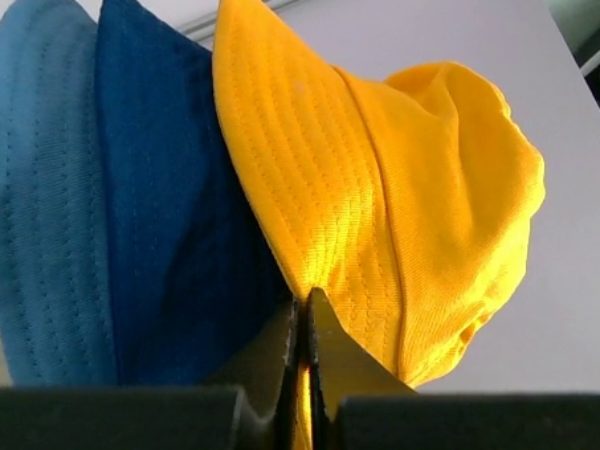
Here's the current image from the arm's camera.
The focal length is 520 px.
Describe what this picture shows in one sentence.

A dark gripper is closed at the edge of a yellow fabric hat, with dark blue and lighter blue fabric items beside it against a pale grey surface.

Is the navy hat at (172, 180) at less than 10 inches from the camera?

yes

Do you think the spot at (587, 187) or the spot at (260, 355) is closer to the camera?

the spot at (260, 355)

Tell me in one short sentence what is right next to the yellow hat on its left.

A dark blue fabric item is next to the yellow hat on its left.

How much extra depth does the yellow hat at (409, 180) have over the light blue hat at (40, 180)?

~1.1 inches

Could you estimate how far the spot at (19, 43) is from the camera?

~5.7 inches

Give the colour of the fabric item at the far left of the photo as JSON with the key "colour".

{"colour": "light blue"}

